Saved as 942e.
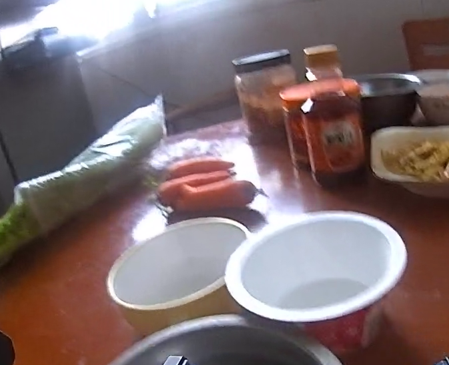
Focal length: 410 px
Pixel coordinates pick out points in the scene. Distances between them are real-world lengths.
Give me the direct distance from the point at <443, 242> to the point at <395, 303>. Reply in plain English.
From the point at <443, 242> to the point at <395, 303> it is 9 centimetres.

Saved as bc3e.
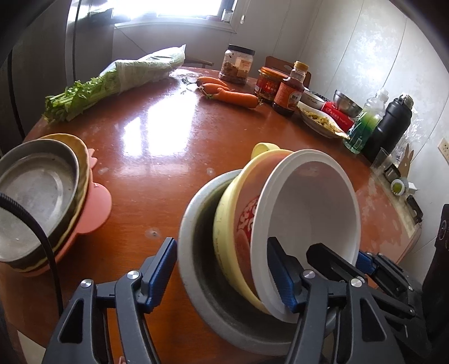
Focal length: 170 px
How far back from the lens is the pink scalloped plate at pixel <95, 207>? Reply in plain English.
Looking through the camera, the pink scalloped plate at pixel <95, 207> is about 11 centimetres away.

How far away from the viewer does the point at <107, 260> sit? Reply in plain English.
The point at <107, 260> is at a depth of 11 centimetres.

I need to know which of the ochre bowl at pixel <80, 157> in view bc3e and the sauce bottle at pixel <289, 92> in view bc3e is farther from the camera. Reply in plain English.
Between the ochre bowl at pixel <80, 157> in view bc3e and the sauce bottle at pixel <289, 92> in view bc3e, the greater distance from the camera belongs to the sauce bottle.

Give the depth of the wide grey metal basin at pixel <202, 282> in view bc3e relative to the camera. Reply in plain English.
Measured from the camera, the wide grey metal basin at pixel <202, 282> in view bc3e is 9 centimetres away.

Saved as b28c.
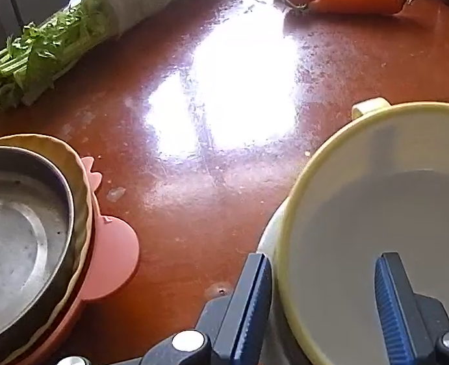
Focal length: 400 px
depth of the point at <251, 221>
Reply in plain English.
In this image, the depth of the point at <251, 221> is roughly 21 centimetres.

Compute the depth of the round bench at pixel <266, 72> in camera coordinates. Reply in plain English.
In this image, the depth of the round bench at pixel <266, 72> is roughly 32 centimetres.

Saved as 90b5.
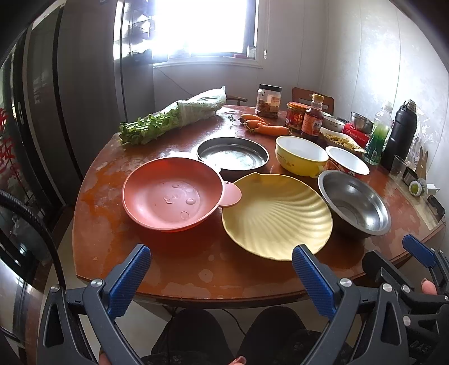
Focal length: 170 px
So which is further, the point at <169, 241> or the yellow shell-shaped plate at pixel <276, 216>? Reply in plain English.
Comparing the yellow shell-shaped plate at pixel <276, 216> and the point at <169, 241>, the more distant object is the yellow shell-shaped plate at pixel <276, 216>.

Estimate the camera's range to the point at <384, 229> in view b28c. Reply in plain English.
The distance from the camera to the point at <384, 229> in view b28c comes out to 14 centimetres.

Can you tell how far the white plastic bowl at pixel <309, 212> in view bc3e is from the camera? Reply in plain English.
By my estimate, the white plastic bowl at pixel <309, 212> in view bc3e is 13 centimetres from the camera.

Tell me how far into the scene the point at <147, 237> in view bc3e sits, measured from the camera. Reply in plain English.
The point at <147, 237> in view bc3e has a depth from the camera of 13 centimetres.

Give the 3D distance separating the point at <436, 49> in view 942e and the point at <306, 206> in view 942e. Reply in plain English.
Taking depth into account, the point at <436, 49> in view 942e and the point at <306, 206> in view 942e are 103 centimetres apart.

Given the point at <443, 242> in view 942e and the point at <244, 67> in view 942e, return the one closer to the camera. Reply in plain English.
In the comparison between the point at <443, 242> in view 942e and the point at <244, 67> in view 942e, the closer to the camera is the point at <443, 242> in view 942e.

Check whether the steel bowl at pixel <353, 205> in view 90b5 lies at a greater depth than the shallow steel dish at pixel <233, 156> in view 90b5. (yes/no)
No.

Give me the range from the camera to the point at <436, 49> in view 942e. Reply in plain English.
Seen from the camera, the point at <436, 49> in view 942e lies at a depth of 114 centimetres.

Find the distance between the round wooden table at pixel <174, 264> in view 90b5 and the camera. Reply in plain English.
The distance from the camera to the round wooden table at pixel <174, 264> in view 90b5 comes out to 17 centimetres.

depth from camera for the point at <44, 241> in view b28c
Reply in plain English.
The range from the camera to the point at <44, 241> in view b28c is 20 centimetres.

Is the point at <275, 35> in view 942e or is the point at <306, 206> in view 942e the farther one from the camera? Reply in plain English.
Looking at the point at <275, 35> in view 942e and the point at <306, 206> in view 942e, the one further back is the point at <275, 35> in view 942e.

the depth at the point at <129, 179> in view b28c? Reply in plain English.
Along the camera's viewing axis, the point at <129, 179> in view b28c is 26 centimetres out.

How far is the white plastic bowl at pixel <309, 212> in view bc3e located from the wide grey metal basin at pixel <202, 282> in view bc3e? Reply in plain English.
The estimated distance from the wide grey metal basin at pixel <202, 282> in view bc3e to the white plastic bowl at pixel <309, 212> in view bc3e is 10 centimetres.

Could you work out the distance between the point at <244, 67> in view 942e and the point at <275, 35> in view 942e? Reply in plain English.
The distance separating the point at <244, 67> in view 942e and the point at <275, 35> in view 942e is roughly 86 centimetres.

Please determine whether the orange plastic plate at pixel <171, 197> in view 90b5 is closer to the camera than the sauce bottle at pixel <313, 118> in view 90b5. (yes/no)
Yes.

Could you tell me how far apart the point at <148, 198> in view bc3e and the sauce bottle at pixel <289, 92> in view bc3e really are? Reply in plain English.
The real-world distance between the point at <148, 198> in view bc3e and the sauce bottle at pixel <289, 92> in view bc3e is approximately 39 centimetres.

